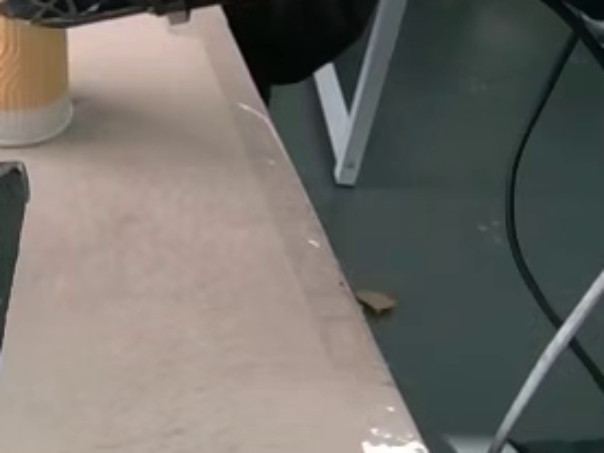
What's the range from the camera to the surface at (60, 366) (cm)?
31.2
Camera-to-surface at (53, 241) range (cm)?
36.4
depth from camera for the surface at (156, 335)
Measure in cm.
33.5
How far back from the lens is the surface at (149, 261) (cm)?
36.7
